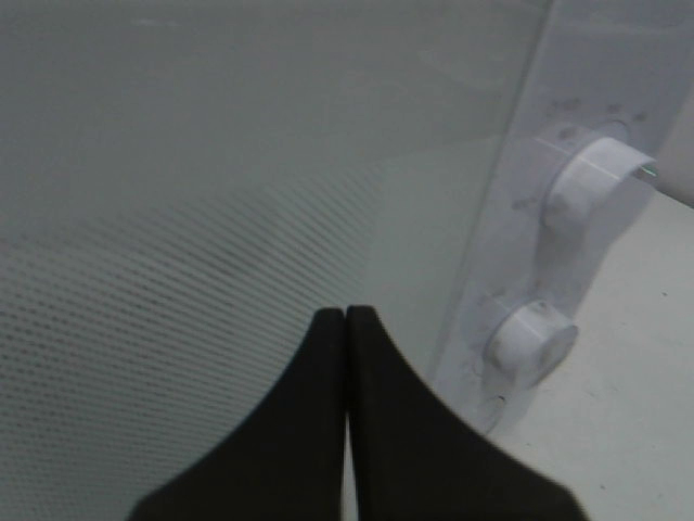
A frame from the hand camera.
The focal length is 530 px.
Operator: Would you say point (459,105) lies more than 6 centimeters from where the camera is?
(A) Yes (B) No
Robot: A
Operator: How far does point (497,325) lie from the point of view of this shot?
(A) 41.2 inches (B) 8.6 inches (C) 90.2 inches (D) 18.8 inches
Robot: B
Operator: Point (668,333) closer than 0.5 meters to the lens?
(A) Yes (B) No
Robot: A
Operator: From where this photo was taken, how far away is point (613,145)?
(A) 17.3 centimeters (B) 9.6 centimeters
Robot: A
